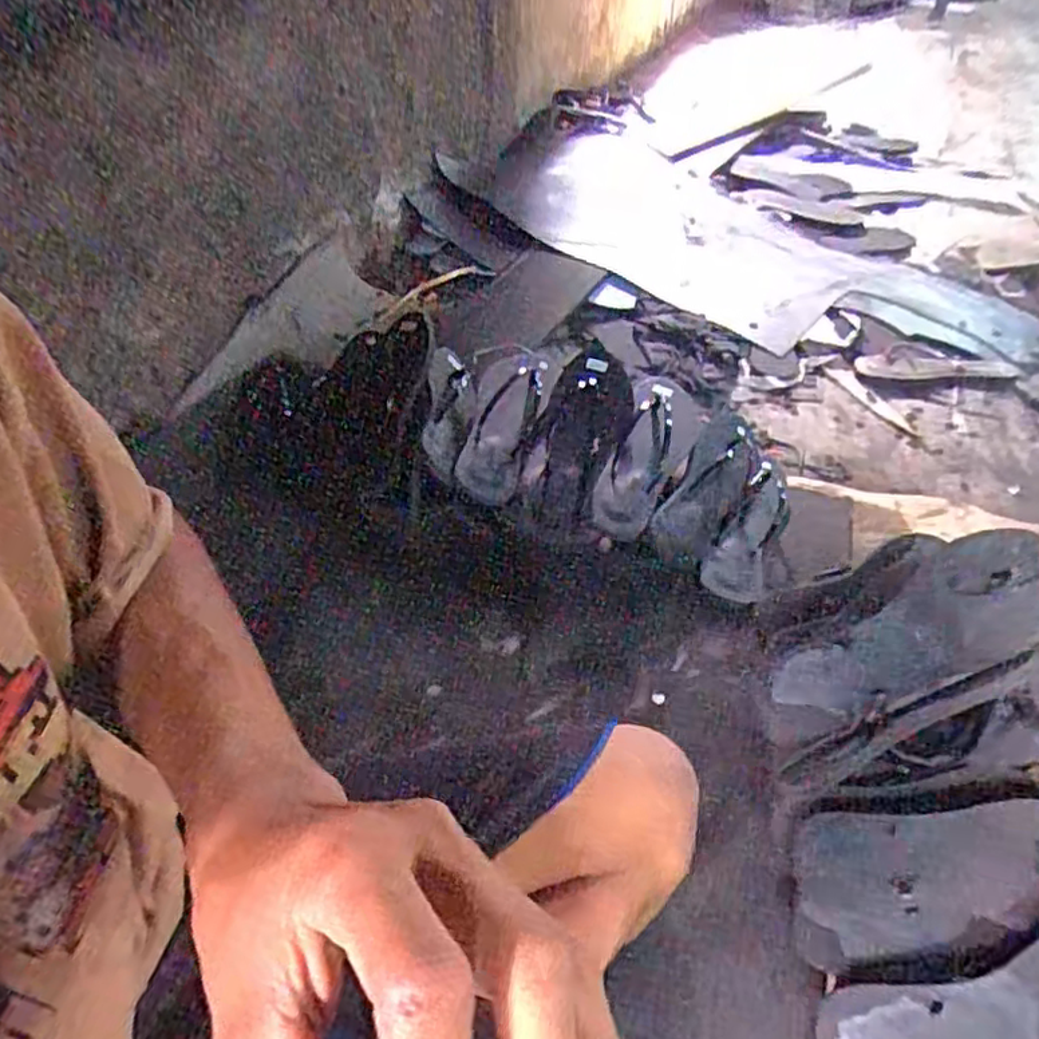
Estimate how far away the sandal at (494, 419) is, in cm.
89.5
